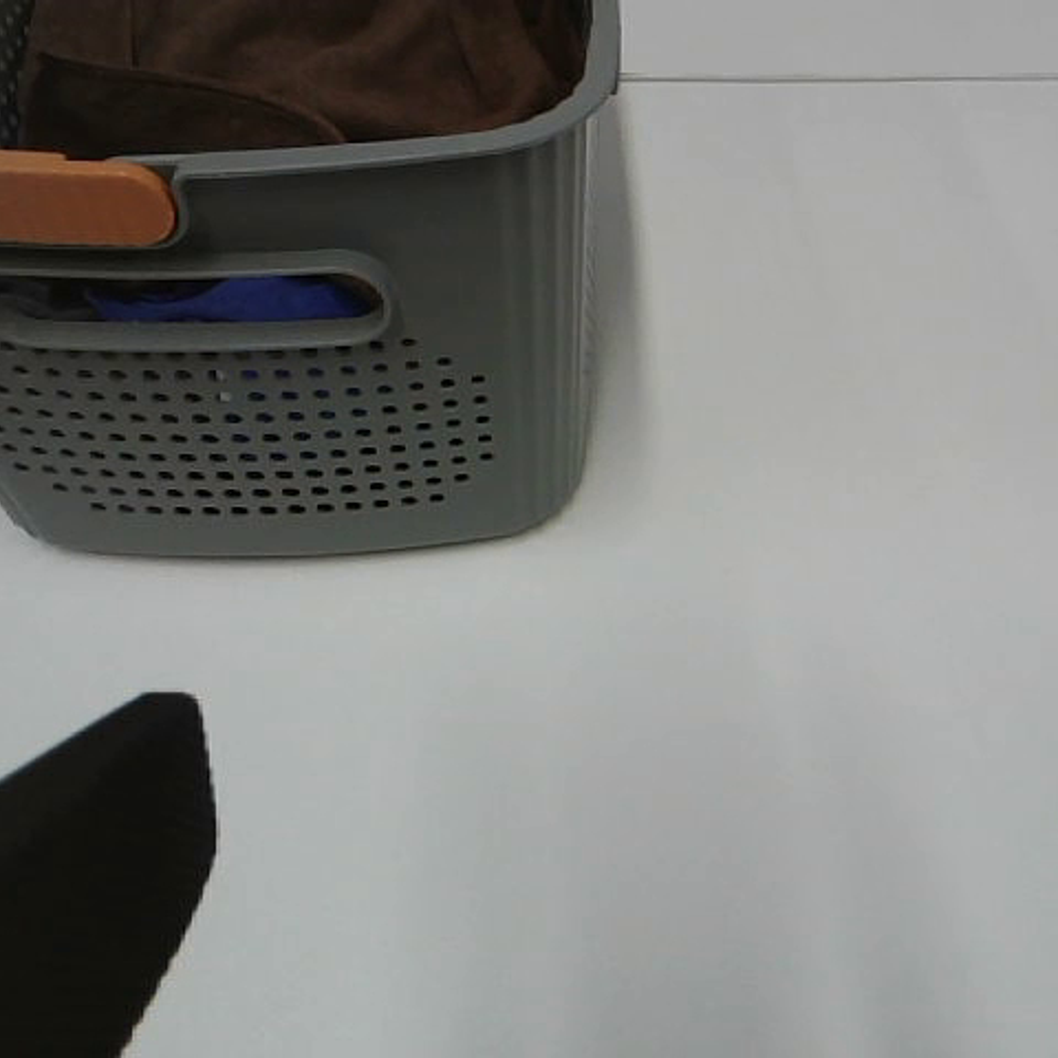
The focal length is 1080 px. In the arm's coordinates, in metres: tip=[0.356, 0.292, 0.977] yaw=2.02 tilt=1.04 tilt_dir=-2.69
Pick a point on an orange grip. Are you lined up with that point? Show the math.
Orange grip: pixel (58, 203)
Where the gripper would land, going straight down: below the image
Offset right in the image: about -0.155 m
Offset up in the image: about 0.188 m
Image right, in the arm's axes = (cos(yaw), sin(yaw)) = (cos(2.02), sin(2.02)) = (-0.434, 0.901)
Image up, in the arm's axes = (-sin(yaw), cos(yaw)) = (-0.901, -0.434)
Move = offset right * image right + offset up * image up = -0.155 * (-0.434, 0.901) + 0.188 * (-0.901, -0.434) = (-0.102, -0.221) m
Target = tip + move = (0.356, 0.292) + (-0.102, -0.221) = (0.254, 0.071) m
Length of the move = sqrt((-0.102)^2 + (-0.221)^2) = 0.243 m
Lined up (within 0.02 m)? 0.243 >= 0.02, so no
